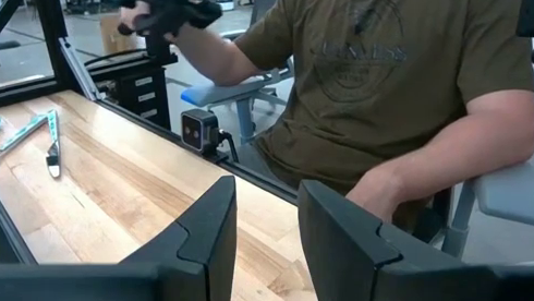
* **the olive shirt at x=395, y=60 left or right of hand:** right
